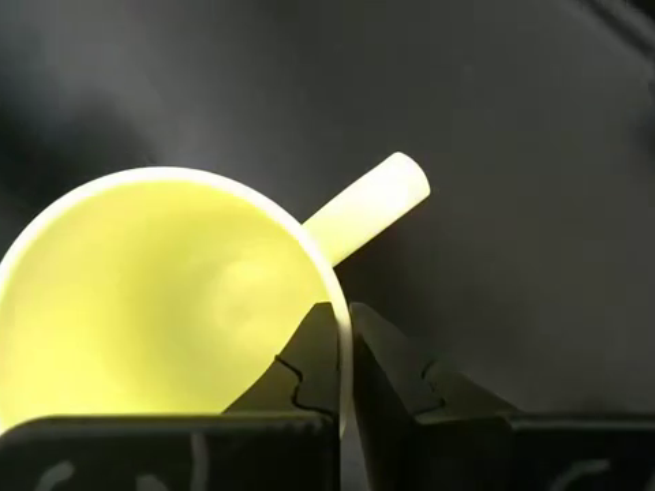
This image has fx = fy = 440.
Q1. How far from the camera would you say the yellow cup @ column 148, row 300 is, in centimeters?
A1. 14 cm

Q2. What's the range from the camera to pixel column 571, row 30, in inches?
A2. 8 in

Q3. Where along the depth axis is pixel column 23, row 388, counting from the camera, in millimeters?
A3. 103 mm

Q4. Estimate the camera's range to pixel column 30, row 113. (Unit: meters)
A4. 0.22 m

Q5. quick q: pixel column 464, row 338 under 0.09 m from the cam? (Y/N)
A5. N

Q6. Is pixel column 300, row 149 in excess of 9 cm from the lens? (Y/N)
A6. Y

